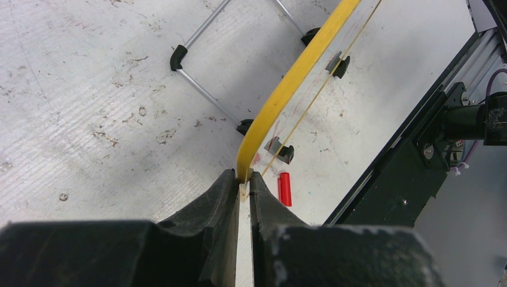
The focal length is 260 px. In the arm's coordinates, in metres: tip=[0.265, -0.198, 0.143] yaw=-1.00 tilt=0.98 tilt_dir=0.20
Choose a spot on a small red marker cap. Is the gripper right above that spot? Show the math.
Small red marker cap: at (284, 179)
Going straight down, the gripper lands at: (186, 163)
Offset right in the image ≈ 0.116 m
Offset up in the image ≈ -0.021 m
Image right, in the arm's axes = (cos(yaw), sin(yaw)) = (cos(-1.00), sin(-1.00)) = (0.540, -0.841)
Image up, in the arm's axes = (-sin(yaw), cos(yaw)) = (0.841, 0.540)
Move = offset right * image right + offset up * image up = 0.116 * (0.540, -0.841) + (-0.021) * (0.841, 0.540) = (0.045, -0.109) m
Target = tip + move = (0.265, -0.198) + (0.045, -0.109) = (0.310, -0.307) m
Length of the move = sqrt(0.045^2 + (-0.109)^2) = 0.118 m
Lined up (within 0.02 m)? 0.118 >= 0.02, so no
